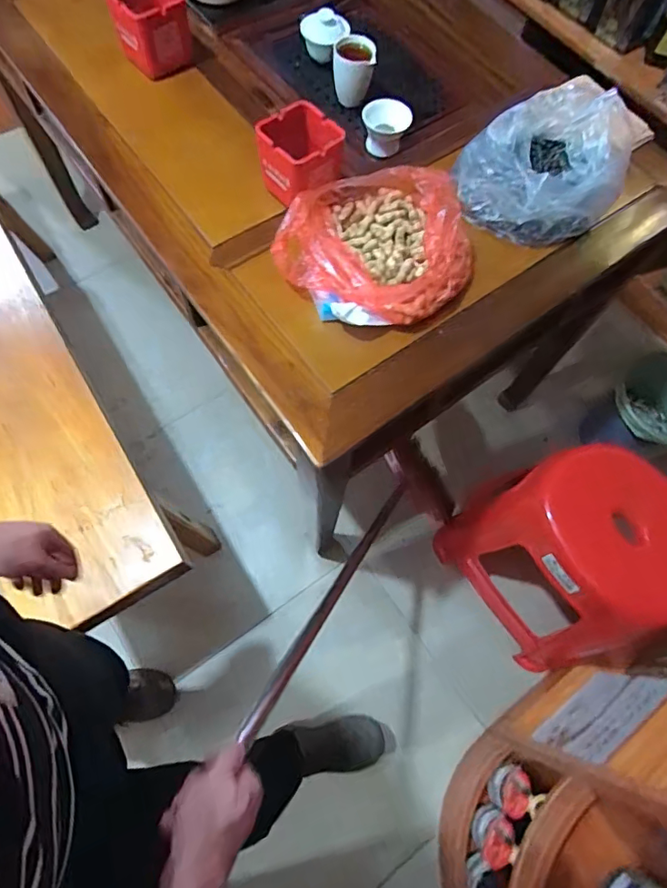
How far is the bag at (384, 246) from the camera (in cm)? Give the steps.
Endpoints: (270, 247), (471, 247)
Real size ≈ 27.2 cm
Size in pixels = 471 − 270 = 201 px
Focal length ≈ 510 px
Depth = focal length × real size ÷ size in pixels = 510 × 27.2 ÷ 201 = 69.0 cm
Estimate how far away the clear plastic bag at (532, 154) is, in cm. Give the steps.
Endpoints: (453, 165), (629, 165)
Real size ≈ 26.1 cm
Size in pixels = 629 − 453 = 176 px
Depth = focal length × real size ÷ size in pixels = 510 × 26.1 ÷ 176 = 75.6 cm
